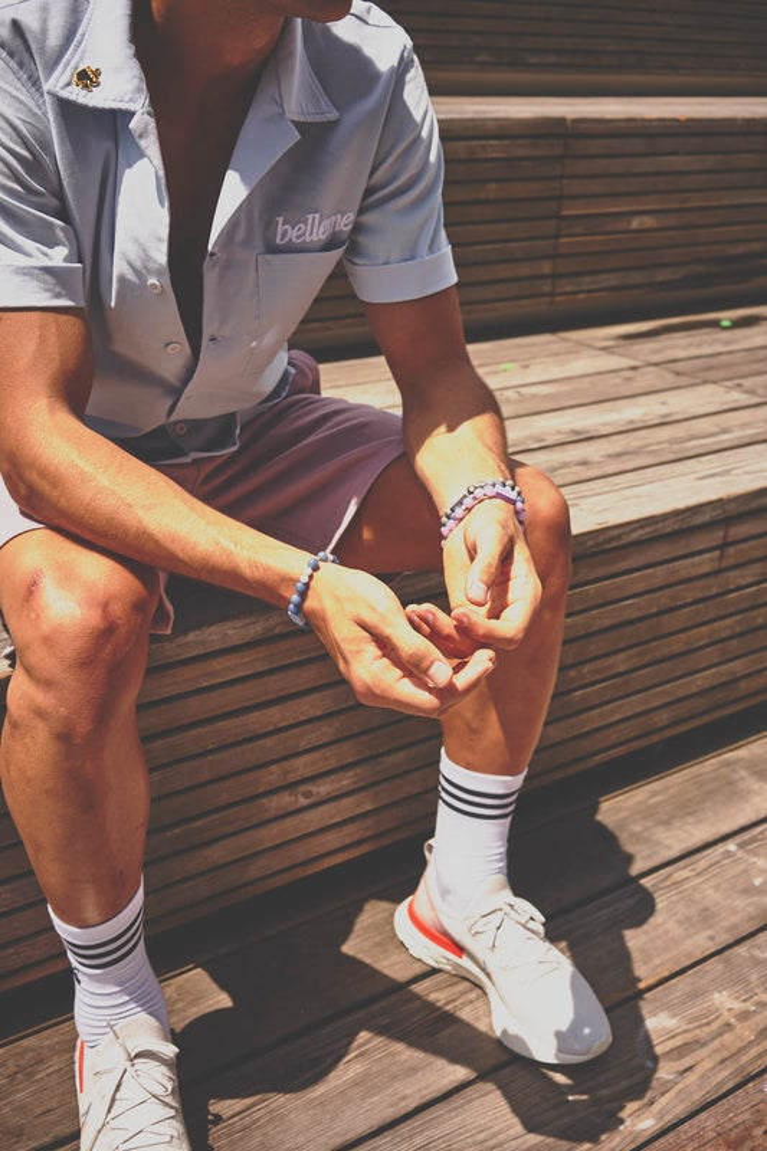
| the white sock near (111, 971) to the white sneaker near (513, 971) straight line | 1.3 ft. |
